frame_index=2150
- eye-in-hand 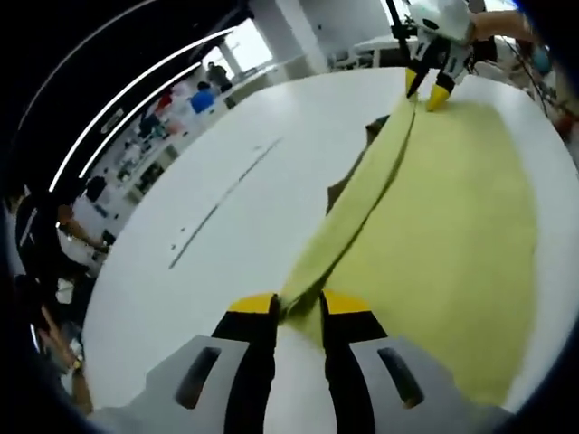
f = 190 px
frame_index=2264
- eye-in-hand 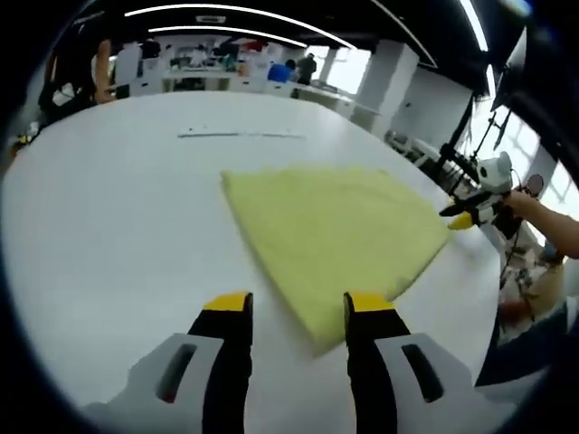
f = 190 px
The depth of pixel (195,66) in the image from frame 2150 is 415.5 cm.
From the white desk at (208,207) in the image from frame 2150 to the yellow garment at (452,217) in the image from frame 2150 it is 31.0 cm.
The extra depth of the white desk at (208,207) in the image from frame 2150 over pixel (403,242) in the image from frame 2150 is 15.6 cm.
